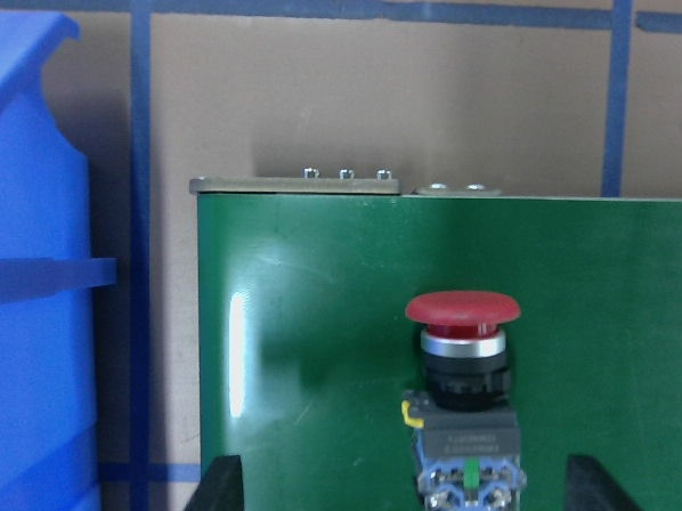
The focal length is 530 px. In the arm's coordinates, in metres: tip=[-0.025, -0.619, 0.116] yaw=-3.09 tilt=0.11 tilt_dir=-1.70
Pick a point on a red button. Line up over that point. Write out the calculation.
Red button: at (452, 314)
Spot straight below the gripper: (398, 419)
Gap right in the picture: about 0.019 m
Gap up in the picture: about 0.042 m
Picture right, in the arm's axes = (cos(yaw), sin(yaw)) = (cos(-3.09), sin(-3.09)) = (-0.999, -0.052)
Picture up, in the arm's axes = (-sin(yaw), cos(yaw)) = (0.052, -0.999)
Move = gap right * picture right + gap up * picture up = 0.019 * (-0.999, -0.052) + 0.042 * (0.052, -0.999) = (-0.017, -0.043) m
Goal = tip + move = (-0.025, -0.619) + (-0.017, -0.043) = (-0.042, -0.662) m
Distance to move = sqrt((-0.017)^2 + (-0.043)^2) = 0.046 m
Lined up to begin with (within 0.02 m)? 0.046 >= 0.02, so no
